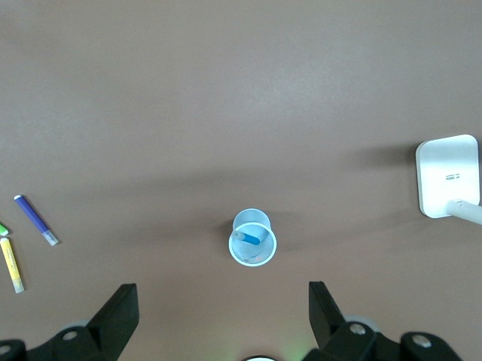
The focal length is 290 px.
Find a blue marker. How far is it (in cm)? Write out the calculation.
Location: (20, 199)
Edges: (17, 195), (55, 244)
Size in pixels = sqrt((55 - 17)^2 + (244 - 195)^2) = 62 px
Physical size: about 13.2 cm
Depth = focal length * physical size / size in pixels = 290 * 13.2 / 62 = 61.7 cm
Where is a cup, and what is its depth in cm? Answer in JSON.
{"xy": [251, 222], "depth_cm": 54.3}
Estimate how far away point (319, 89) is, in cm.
58.8
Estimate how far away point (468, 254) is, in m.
0.650
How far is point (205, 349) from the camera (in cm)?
70.2
